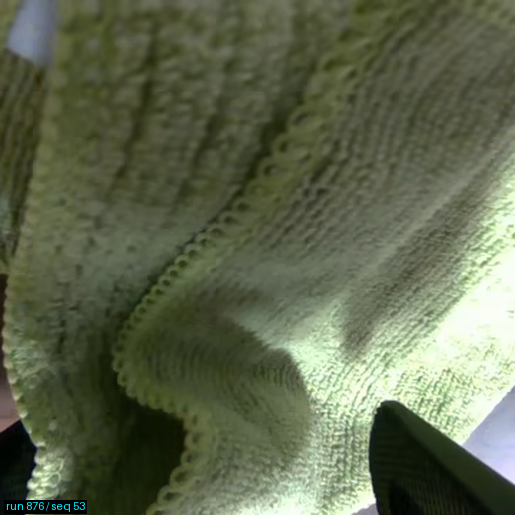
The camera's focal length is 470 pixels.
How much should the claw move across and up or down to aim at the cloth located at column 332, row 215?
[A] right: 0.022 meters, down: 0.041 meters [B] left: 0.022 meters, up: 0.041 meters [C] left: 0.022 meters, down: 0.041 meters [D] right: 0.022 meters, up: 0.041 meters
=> D
